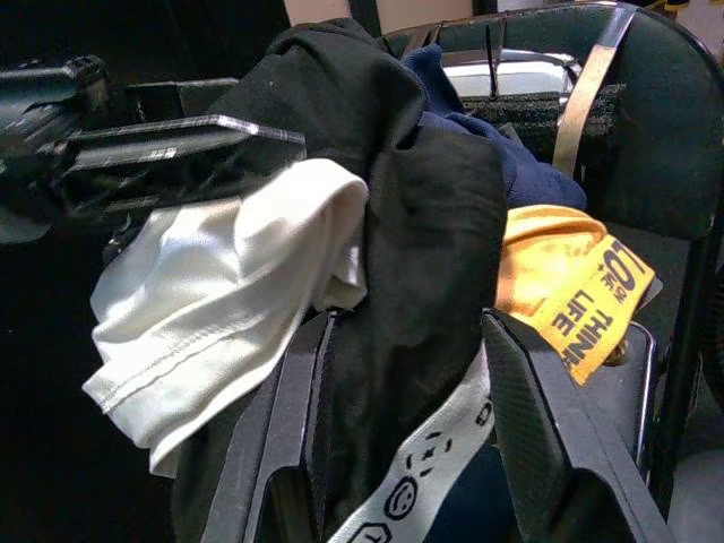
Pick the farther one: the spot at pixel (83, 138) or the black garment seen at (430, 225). The black garment seen at (430, 225).
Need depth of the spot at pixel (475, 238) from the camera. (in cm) 15.9 cm.
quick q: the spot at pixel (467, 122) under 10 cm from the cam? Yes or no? No.
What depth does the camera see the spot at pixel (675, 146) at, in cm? 35.9 cm.
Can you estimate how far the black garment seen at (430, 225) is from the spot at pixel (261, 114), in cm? 7.9 cm.
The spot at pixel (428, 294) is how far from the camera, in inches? 6.2 in.
